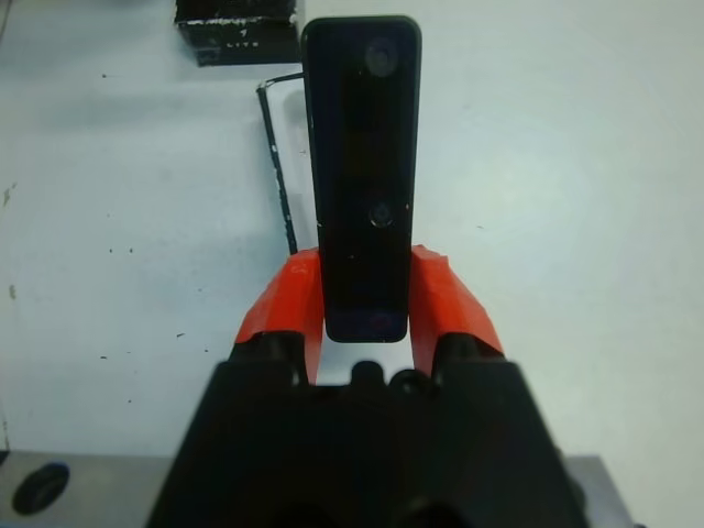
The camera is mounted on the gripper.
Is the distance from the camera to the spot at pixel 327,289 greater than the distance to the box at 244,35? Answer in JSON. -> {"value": false}
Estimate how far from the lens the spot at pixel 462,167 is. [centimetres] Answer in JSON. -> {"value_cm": 16.0}
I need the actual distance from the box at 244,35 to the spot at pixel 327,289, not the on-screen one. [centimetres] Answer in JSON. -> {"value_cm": 12.7}
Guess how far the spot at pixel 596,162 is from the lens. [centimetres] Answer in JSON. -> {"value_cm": 16.1}
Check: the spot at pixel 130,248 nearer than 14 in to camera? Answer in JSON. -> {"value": true}
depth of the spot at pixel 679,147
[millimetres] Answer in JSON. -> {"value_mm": 161}
